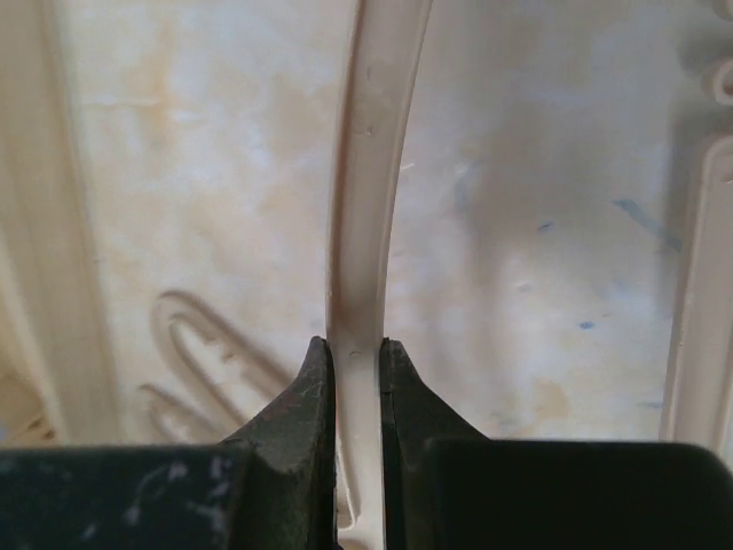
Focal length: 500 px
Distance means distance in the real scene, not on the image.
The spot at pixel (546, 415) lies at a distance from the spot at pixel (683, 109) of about 0.114 metres.
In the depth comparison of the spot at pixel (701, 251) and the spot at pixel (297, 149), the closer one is the spot at pixel (701, 251).
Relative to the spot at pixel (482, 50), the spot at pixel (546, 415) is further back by 0.050 metres.
